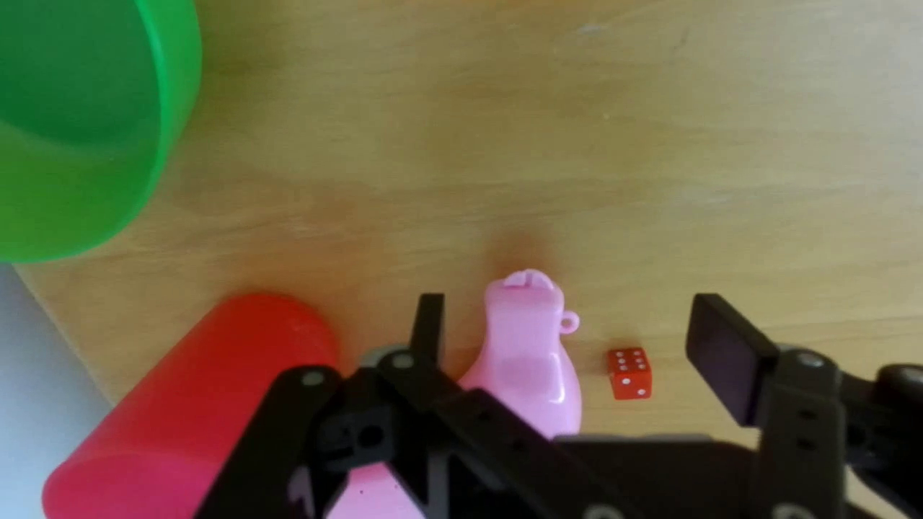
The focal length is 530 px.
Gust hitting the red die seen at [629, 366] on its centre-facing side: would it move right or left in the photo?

Right

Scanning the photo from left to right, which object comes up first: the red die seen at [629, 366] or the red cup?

The red cup

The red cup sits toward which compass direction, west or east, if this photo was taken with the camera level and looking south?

East

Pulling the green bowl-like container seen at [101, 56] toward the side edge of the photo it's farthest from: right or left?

Right

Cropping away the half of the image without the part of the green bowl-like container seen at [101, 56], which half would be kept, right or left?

Left

